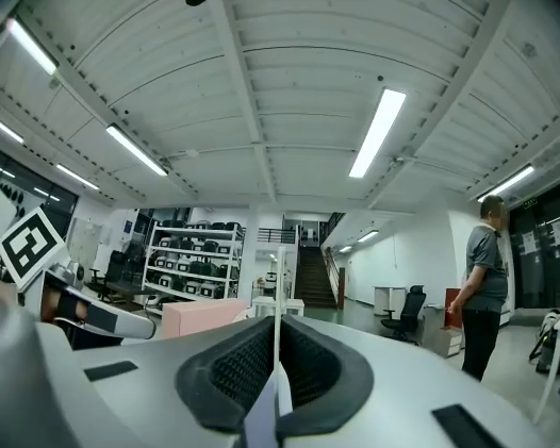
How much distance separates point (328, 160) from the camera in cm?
229.2

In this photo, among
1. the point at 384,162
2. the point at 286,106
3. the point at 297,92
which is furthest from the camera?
the point at 384,162

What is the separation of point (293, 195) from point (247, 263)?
168.9cm

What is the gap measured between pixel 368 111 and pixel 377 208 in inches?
85.83

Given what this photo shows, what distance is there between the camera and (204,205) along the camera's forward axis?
3.680 meters

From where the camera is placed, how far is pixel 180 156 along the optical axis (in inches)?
96.28

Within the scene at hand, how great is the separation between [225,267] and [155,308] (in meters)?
1.879

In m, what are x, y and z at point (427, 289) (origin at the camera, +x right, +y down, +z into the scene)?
(2.823, 1.210, 2.269)

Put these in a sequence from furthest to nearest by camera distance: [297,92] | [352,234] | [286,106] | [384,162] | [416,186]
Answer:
1. [352,234]
2. [416,186]
3. [384,162]
4. [286,106]
5. [297,92]

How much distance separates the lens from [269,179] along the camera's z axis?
2.687 m

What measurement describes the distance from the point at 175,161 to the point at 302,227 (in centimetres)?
456.9

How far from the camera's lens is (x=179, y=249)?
3.012 metres

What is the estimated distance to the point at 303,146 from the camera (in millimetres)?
2037

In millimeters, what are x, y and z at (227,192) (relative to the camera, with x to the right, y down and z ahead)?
(-1196, -736, 3556)

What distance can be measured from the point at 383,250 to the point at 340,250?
1.381m

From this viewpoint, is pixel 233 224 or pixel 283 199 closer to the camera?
pixel 233 224

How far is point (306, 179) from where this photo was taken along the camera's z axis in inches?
111.24

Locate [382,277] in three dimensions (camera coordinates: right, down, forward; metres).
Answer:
(2.792, 1.409, 3.777)

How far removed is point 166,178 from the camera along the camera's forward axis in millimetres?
2791

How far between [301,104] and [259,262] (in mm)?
6862

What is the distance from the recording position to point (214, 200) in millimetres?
3603

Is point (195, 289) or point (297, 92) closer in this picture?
point (297, 92)
